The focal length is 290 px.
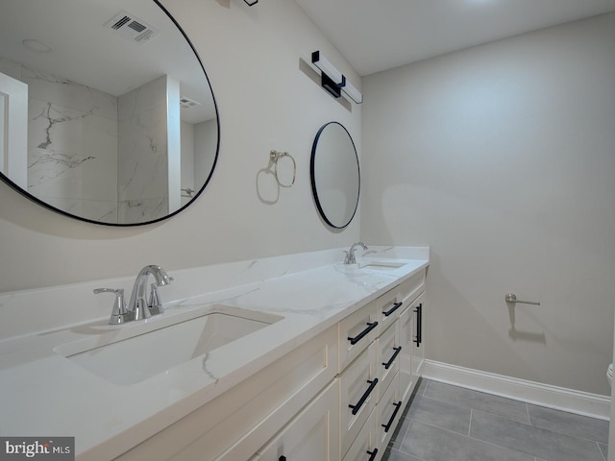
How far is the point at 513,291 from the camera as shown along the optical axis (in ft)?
6.69

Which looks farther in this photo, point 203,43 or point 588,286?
point 588,286

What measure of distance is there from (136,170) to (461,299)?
2250mm

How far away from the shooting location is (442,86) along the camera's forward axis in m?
2.29

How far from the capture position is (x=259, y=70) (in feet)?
4.80

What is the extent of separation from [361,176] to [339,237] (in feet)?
2.30

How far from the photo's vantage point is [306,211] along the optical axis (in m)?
1.83

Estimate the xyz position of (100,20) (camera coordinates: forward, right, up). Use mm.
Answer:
(865, -617, 625)

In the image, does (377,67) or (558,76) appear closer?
(558,76)

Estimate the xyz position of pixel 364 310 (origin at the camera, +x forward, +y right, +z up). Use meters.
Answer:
(1.11, 0.22, -0.31)

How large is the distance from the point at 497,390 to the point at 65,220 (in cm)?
263

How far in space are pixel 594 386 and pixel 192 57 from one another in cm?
286

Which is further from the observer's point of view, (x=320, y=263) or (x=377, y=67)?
(x=377, y=67)

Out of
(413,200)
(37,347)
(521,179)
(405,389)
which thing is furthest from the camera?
(413,200)

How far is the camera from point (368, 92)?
8.52 ft

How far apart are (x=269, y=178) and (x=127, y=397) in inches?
47.4

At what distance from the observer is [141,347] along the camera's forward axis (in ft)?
2.65

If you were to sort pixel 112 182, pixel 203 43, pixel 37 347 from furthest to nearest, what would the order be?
1. pixel 203 43
2. pixel 112 182
3. pixel 37 347

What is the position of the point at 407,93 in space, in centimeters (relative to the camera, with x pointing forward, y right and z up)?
(242, 84, 114)

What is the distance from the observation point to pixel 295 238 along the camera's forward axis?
1723 mm

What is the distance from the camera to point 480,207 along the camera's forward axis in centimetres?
214

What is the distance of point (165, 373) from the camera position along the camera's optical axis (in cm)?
53

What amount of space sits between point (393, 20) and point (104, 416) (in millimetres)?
2363
